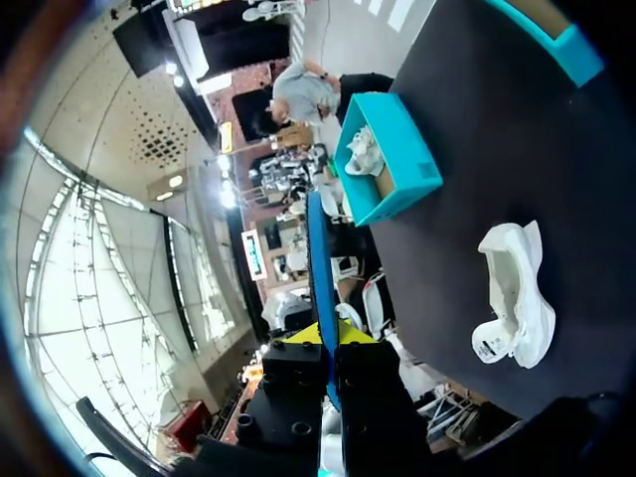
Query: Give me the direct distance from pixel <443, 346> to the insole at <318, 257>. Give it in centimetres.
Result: 72.8cm
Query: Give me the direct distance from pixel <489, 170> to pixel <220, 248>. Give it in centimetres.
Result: 726.1cm
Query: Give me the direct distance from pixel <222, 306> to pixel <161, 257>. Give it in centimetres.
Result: 266.6cm
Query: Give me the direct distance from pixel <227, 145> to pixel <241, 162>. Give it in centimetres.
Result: 72.6cm
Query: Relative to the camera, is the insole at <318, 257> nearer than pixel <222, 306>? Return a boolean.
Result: True
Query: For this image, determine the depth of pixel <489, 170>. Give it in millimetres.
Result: 299mm
